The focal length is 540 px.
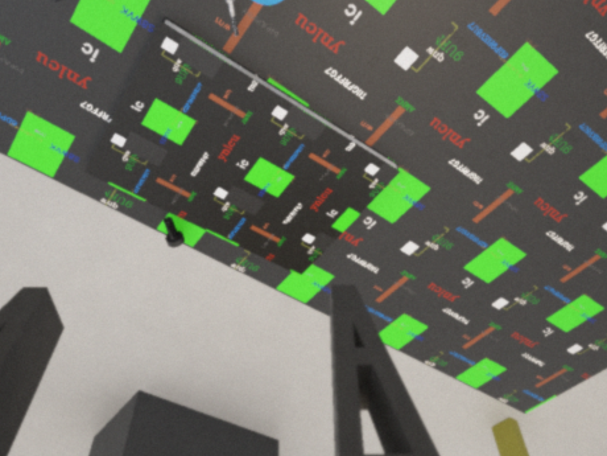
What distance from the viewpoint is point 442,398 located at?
2.11m

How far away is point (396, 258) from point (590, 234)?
0.697ft

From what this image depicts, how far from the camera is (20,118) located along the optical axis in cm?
48.7

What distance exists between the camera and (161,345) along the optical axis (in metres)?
1.87

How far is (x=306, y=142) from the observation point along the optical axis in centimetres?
49.1

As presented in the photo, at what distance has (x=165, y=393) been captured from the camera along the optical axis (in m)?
2.05

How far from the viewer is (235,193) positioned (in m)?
0.53

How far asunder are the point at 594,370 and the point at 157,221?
0.62 meters

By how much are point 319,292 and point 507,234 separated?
221mm

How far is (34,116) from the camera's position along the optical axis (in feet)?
1.59

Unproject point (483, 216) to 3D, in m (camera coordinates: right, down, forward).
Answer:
(0.190, -0.012, 0.567)

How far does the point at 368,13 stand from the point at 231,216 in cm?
23.1

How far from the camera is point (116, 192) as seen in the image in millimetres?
540

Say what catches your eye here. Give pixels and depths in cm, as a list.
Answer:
- book [235, 153]: 49.8 cm
- bolt [232, 13]: 42.6 cm

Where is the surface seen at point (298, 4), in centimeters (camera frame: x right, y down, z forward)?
(-0.4, -17.6, 42.7)
